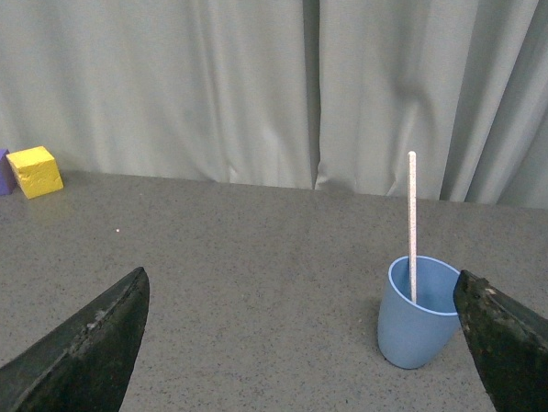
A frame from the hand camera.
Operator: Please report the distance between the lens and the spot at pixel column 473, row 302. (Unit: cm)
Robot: 8.9 cm
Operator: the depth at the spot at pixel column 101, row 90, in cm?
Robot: 61.1 cm
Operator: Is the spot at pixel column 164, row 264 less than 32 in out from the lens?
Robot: yes
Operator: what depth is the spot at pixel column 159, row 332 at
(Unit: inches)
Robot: 15.8 in
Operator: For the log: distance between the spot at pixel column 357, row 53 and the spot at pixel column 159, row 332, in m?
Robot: 0.473 m
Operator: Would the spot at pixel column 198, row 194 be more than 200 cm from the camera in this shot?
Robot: no
